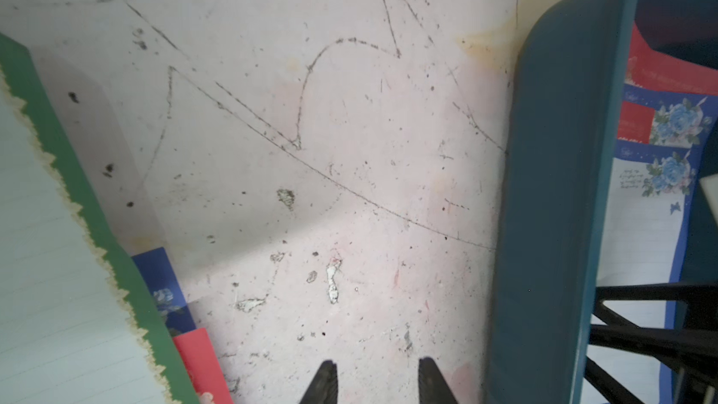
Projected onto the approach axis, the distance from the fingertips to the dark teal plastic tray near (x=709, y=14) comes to 171 millimeters.
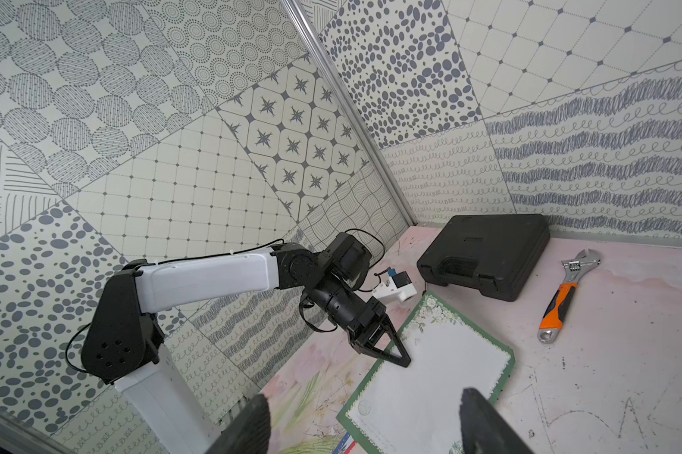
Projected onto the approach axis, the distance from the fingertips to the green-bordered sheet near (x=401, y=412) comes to 236 millimeters.
